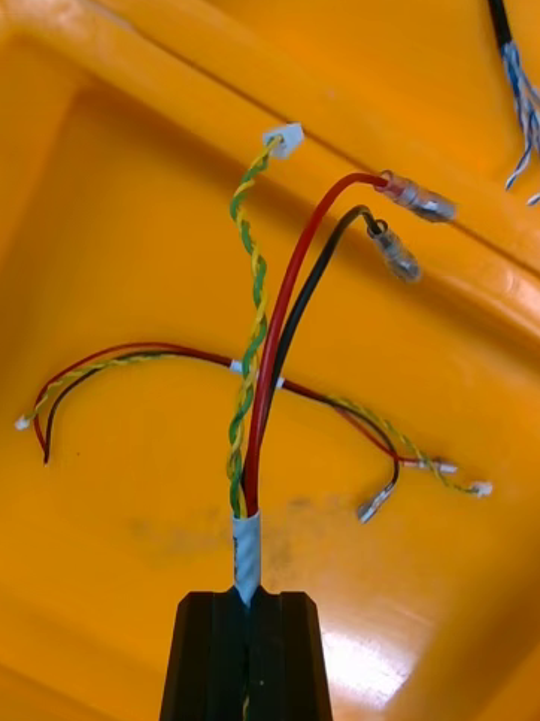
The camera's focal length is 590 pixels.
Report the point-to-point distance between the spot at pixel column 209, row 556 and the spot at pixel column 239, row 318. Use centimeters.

11.4 cm.

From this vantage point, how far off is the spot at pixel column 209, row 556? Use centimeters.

27.6 cm.

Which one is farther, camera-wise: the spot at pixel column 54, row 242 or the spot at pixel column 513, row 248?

The spot at pixel column 54, row 242.

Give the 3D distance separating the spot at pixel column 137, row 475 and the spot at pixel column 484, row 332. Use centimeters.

16.0 cm.

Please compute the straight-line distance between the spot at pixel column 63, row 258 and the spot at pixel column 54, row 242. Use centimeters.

0.7 cm.

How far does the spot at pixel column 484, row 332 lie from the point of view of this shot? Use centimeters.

24.3 cm.

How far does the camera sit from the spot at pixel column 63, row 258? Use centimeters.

23.4 cm.

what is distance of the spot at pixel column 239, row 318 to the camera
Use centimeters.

24.1 cm.

